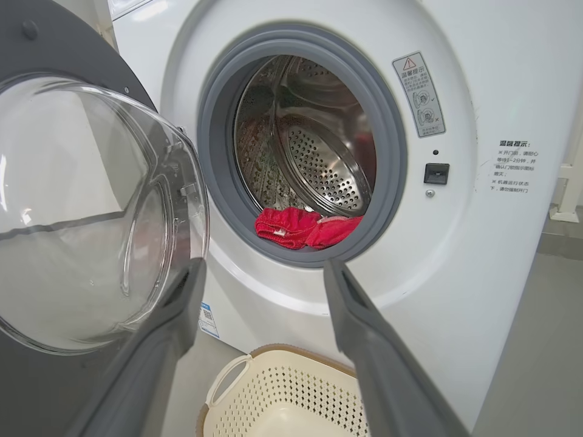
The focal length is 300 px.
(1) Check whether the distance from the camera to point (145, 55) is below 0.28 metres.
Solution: nope
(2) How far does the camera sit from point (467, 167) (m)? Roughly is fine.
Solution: 0.31 metres
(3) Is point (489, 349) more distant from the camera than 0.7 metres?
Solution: nope
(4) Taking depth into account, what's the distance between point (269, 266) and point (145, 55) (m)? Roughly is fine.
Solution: 0.41 metres
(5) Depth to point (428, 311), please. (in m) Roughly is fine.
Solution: 0.38 metres
